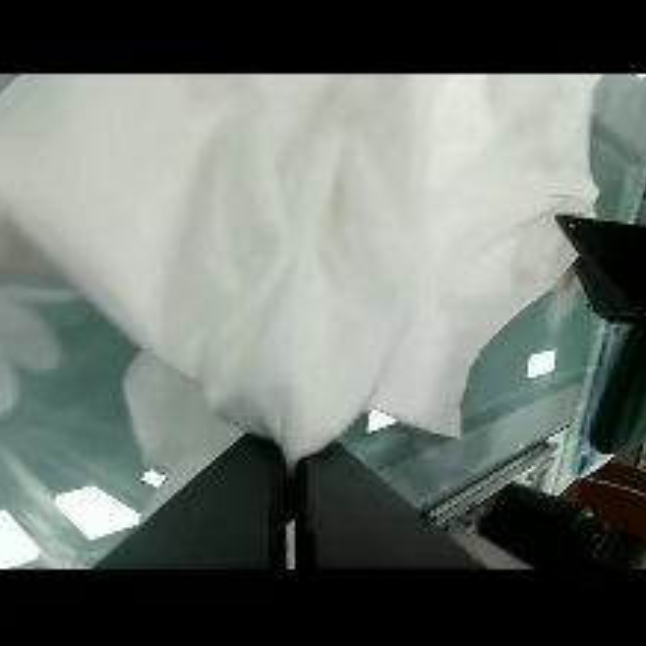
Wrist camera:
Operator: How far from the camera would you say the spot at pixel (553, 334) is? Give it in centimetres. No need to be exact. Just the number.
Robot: 70
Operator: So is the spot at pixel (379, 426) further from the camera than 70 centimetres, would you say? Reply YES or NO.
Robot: NO
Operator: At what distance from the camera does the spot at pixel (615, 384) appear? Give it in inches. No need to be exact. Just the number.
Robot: 37
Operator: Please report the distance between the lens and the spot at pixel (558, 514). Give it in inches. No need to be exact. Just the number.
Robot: 23
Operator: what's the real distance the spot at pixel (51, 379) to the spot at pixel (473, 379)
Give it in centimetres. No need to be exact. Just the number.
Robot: 38
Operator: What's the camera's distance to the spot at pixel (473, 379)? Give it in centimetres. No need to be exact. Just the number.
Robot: 55
